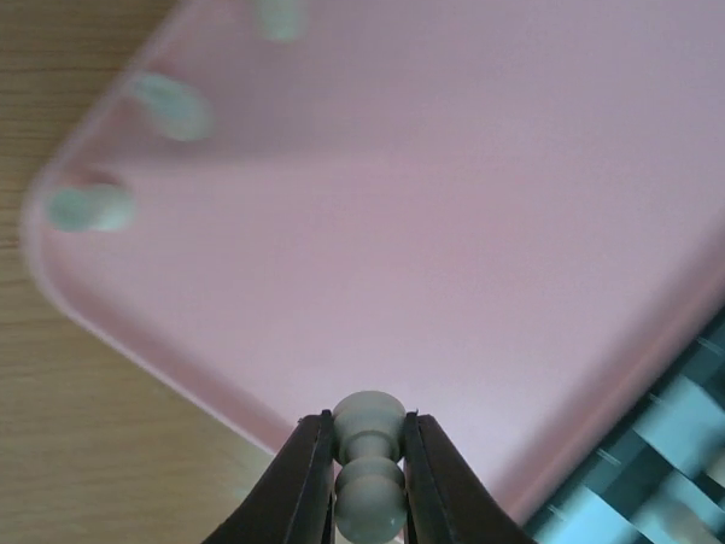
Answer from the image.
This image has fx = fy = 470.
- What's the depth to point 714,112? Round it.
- The camera is 8 inches from point 714,112.
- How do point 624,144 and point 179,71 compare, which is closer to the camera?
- That's point 179,71.
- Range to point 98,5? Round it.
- It's 6 inches away.
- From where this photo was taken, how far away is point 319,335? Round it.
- Around 7 inches.
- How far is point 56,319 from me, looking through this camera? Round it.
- Estimated at 7 inches.
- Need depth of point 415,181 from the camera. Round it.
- I'd say 7 inches.
